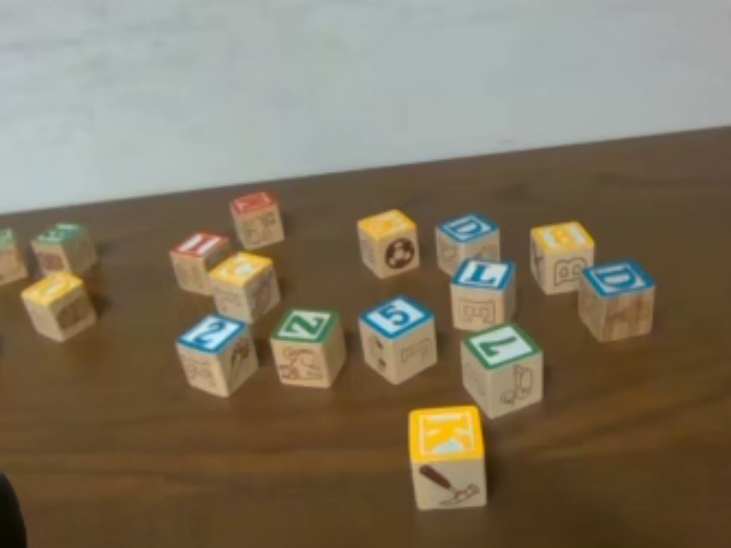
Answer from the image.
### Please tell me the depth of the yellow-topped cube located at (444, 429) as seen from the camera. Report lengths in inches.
11.7 in

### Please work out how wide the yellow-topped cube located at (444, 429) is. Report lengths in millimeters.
29 mm

